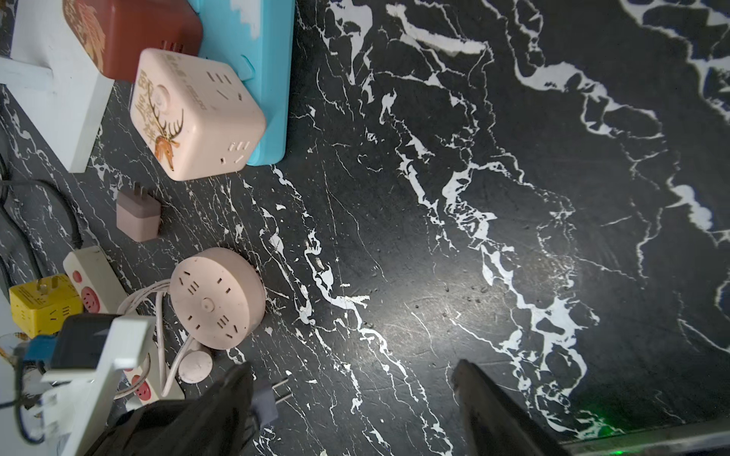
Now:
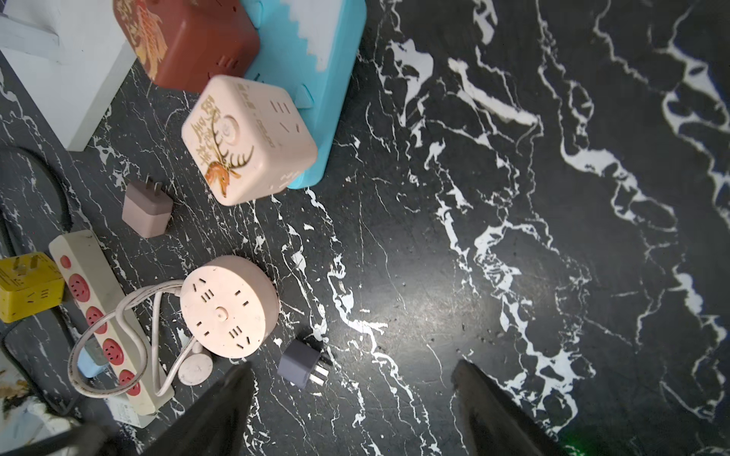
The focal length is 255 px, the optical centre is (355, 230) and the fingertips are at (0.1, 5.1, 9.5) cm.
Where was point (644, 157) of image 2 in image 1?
[609, 60]
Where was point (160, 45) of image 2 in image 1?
[100, 35]
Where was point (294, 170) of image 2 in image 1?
[243, 140]
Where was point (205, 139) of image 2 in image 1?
[147, 116]
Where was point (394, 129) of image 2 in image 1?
[345, 89]
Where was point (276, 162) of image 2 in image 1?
[211, 124]
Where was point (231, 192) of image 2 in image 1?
[176, 163]
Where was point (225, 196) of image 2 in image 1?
[173, 170]
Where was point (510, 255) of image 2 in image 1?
[481, 199]
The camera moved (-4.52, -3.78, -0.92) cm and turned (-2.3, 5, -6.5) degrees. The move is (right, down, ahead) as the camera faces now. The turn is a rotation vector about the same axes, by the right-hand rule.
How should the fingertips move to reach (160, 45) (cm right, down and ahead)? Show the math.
Same point in image 1: (100, 35)
Lens distortion: small
Without the rotation = (100, 35) rotated by (2.3, -5, 6.5) degrees = (69, -35)
Disparity in x = 69 − 160 = -91 px
Pixels from centre = 69 − 355 = -286 px
Depth = (focal length × move right − pixels from centre × move ahead) / disparity = (255 × (-4.52) − (-286) × (-0.92)) / (-91) = (-1152.6 − 263.12) / (-91) = -1415.72 / (-91) = 15.6 cm
Right of the camera ≈ -11.9 cm
Down from the camera ≈ -10.6 cm
From the fingertips = (right, down, depth) − fingertips = (-11.9, -10.6, 15.6) − (0.1, 5.1, 9.5) = (-12.0, -15.7, 6.1) cm
Would closing now pinch that exact spot? no
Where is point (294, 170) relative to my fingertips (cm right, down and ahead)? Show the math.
Same point in image 1: (243, 140)
Lens distortion: small
Without the rotation = (243, 140) rotated by (2.3, -5, 6.5) degrees = (226, 110)
Disparity in x = 226 − 294 = -68 px
Pixels from centre = 226 − 355 = -129 px
Depth = (focal length × move right − pixels from centre × move ahead) / disparity = (255 × (-4.52) − (-129) × (-0.92)) / (-68) = (-1152.6 − 118.68) / (-68) = -1271.28 / (-68) = 18.7 cm
Right of the camera ≈ -4.4 cm
Down from the camera ≈ -4.1 cm
From the fingertips = (right, down, depth) − fingertips = (-4.4, -4.1, 18.7) − (0.1, 5.1, 9.5) = (-4.5, -9.2, 9.2) cm
Would closing now pinch that exact spot? no
